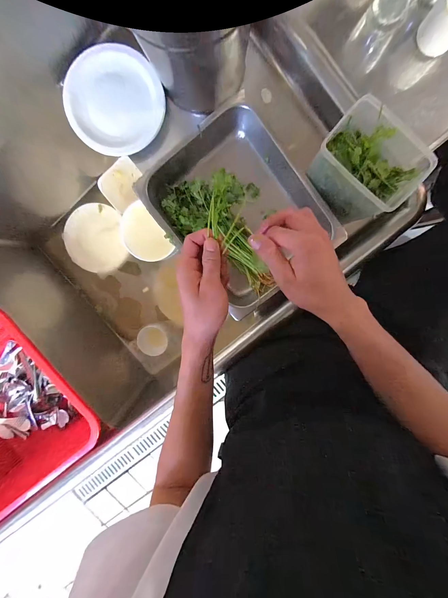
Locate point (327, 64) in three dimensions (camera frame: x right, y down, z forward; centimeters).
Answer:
(18.0, -40.8, 41.9)

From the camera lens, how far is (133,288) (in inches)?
32.78

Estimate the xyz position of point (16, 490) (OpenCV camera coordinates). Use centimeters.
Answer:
(-59.7, 55.1, 69.2)

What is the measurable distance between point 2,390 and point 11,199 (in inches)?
21.82

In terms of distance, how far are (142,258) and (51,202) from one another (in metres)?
0.32

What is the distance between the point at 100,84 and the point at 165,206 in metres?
0.27

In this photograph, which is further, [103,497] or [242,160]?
[103,497]

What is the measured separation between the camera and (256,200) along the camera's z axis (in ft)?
1.62

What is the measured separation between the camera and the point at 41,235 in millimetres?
739

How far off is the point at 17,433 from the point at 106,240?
0.67 metres

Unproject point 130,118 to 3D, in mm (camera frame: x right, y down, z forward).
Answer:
(-199, -387, 515)

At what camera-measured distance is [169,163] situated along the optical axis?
19.13 inches

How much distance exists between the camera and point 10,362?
0.72m

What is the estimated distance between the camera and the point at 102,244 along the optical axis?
2.689 ft

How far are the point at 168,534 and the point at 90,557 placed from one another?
0.397 ft

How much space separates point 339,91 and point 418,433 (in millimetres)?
528

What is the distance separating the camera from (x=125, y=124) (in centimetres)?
51.3

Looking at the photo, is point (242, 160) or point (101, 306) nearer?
point (242, 160)

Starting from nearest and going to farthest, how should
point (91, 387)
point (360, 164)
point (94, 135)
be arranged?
point (360, 164) → point (94, 135) → point (91, 387)

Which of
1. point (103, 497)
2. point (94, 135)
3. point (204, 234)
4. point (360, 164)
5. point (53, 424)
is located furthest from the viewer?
point (103, 497)

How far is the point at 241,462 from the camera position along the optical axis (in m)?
0.31

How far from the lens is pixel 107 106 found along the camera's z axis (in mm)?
490

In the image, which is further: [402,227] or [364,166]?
[402,227]
